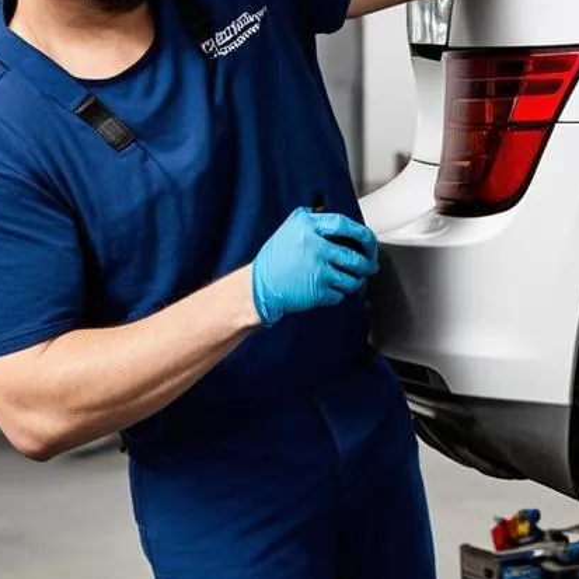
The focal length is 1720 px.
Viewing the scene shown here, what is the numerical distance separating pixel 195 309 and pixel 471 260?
1.14 ft

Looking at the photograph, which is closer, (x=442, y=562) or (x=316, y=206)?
(x=316, y=206)

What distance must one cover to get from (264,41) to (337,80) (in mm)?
4848

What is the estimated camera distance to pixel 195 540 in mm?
2400

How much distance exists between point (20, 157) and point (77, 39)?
192 millimetres

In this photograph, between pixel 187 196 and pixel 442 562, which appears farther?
pixel 442 562

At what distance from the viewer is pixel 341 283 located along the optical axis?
204 centimetres

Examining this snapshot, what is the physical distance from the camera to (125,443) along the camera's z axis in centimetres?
251

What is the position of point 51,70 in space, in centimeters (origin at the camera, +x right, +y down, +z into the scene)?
(-31, -29, 224)

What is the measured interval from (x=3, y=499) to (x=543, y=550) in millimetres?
3187

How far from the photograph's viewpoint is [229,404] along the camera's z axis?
7.73 ft

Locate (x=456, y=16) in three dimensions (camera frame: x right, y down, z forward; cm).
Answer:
(22, -35, 221)

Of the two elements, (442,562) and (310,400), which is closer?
(310,400)

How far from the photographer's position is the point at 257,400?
7.72 ft

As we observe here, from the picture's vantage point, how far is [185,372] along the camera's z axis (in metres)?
2.17

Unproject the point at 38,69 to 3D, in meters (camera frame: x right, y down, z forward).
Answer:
(-0.33, -0.29, 2.24)

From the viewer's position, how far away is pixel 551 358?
208 centimetres

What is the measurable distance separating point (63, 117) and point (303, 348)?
0.45 m

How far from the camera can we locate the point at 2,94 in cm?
225

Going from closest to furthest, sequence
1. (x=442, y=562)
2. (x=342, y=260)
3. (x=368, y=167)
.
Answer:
1. (x=342, y=260)
2. (x=442, y=562)
3. (x=368, y=167)

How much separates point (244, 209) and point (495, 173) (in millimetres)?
360

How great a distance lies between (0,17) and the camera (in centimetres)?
237

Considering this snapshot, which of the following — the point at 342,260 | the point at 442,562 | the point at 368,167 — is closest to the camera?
the point at 342,260
